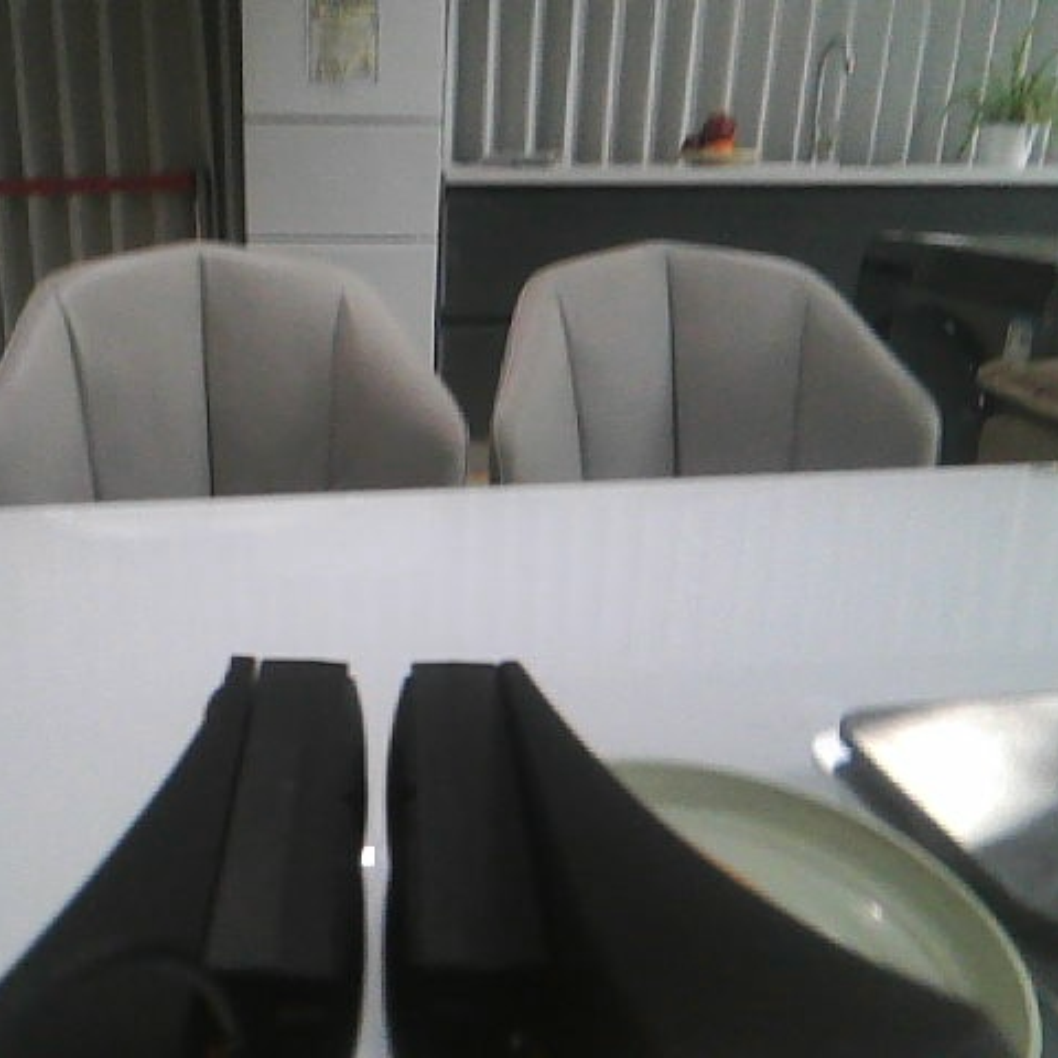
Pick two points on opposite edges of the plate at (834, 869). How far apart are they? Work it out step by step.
Physical size ≈ 15.1 cm
Opposite edges: (662, 763), (1032, 990)
Size in pixels = √((1032 − 662)² + (990 − 763)²) = 434 px
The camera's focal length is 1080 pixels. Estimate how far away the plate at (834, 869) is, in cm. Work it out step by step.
Distance = focal length × physical size ÷ size in pixels = 1080 × 15.1 ÷ 434 = 37.6 cm
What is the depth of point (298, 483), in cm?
115.1
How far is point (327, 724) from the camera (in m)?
0.100
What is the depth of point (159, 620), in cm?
65.8
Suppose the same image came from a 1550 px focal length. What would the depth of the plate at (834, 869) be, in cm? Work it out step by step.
Distance = focal length × physical size ÷ size in pixels = 1550 × 15.1 ÷ 434 = 53.9 cm
